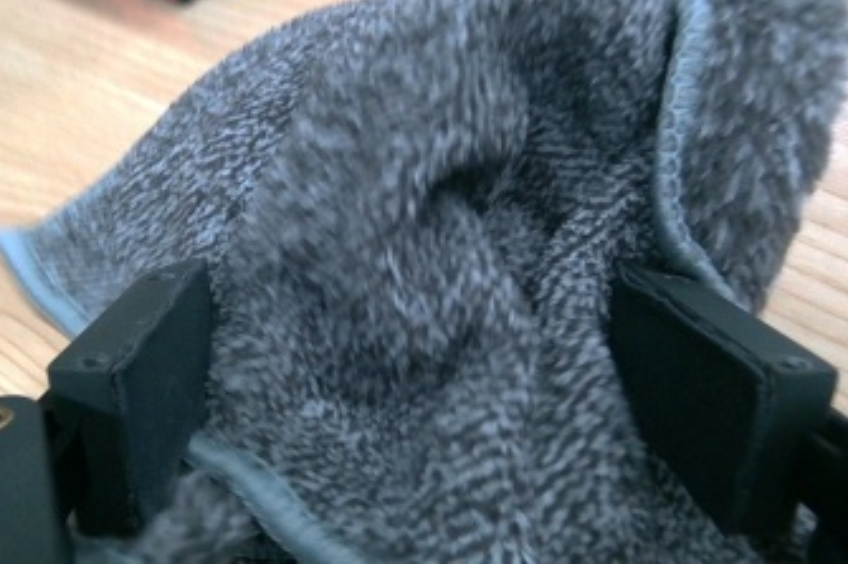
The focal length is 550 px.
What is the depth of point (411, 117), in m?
0.080
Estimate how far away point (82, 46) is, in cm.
16.2
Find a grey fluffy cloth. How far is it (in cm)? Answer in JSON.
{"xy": [540, 120], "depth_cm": 8.4}
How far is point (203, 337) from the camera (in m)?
0.084
